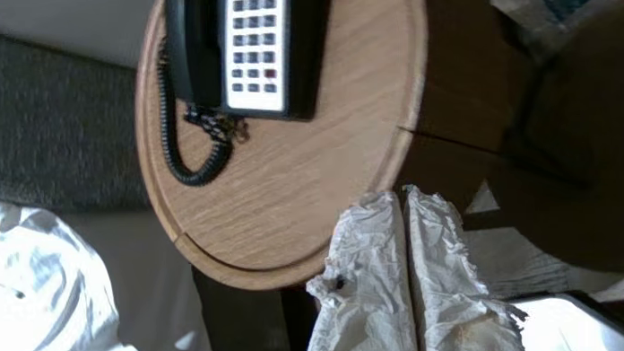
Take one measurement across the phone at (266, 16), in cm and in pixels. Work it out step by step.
True size ≈ 14.5 cm
Endpoints: (166, 10), (326, 20)
Size in pixels = sqrt((326 - 166)^2 + (20 - 10)^2) = 160 px
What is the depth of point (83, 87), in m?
0.933
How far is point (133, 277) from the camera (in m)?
0.950
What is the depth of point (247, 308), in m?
1.131
